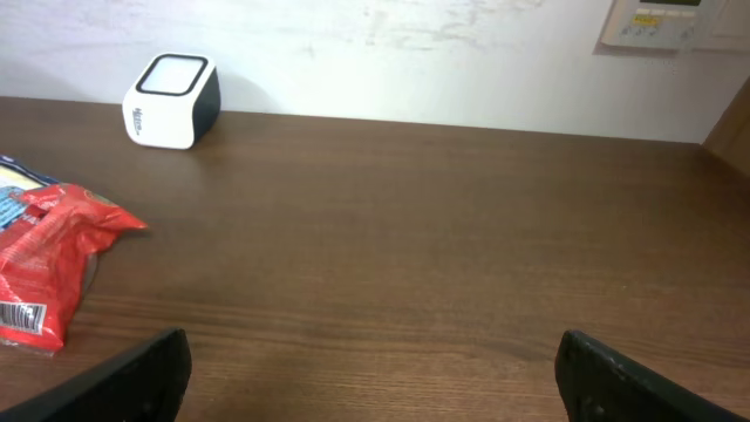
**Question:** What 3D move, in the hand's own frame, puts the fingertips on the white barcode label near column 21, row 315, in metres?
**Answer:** Left 0.232 metres; down 0.096 metres; forward 0.124 metres.

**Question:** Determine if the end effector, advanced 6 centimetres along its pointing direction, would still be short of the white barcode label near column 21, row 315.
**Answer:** Yep.

